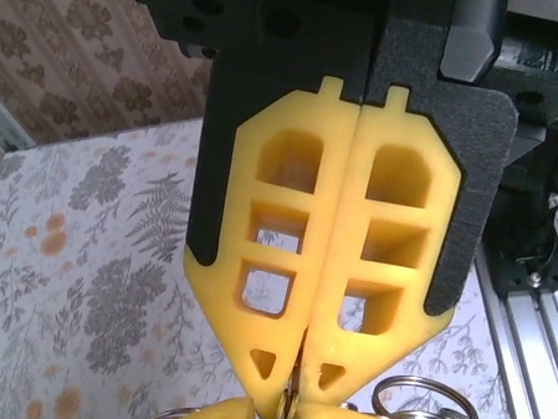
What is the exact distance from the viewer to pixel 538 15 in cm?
9.7

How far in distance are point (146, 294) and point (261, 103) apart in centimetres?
52.5

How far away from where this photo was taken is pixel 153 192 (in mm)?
685

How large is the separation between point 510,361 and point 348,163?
1.380 ft

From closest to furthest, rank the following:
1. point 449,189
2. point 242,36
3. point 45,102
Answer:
point 449,189 < point 242,36 < point 45,102

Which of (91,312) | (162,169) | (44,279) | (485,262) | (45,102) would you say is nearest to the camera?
(485,262)

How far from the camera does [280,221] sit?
95 mm

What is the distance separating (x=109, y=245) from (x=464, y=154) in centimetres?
61.3

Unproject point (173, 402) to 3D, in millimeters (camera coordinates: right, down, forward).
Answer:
(-107, 195, 477)

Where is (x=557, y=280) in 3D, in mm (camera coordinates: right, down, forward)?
(269, 68, 461)

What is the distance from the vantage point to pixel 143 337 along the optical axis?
535 mm

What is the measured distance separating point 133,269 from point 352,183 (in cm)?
55.8

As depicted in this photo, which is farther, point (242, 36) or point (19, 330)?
point (19, 330)

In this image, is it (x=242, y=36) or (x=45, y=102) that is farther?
(x=45, y=102)

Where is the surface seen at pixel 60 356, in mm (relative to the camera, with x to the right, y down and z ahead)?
(-252, 169, 544)

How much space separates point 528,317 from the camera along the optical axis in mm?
450

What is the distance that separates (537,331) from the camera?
43.9 cm

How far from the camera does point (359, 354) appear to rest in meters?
0.088

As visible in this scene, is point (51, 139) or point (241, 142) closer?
point (241, 142)

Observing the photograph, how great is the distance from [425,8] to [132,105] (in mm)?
813

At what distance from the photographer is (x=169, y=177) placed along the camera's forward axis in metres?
0.696

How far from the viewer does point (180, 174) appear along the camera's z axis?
694 mm

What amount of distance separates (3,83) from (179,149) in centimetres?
34.1
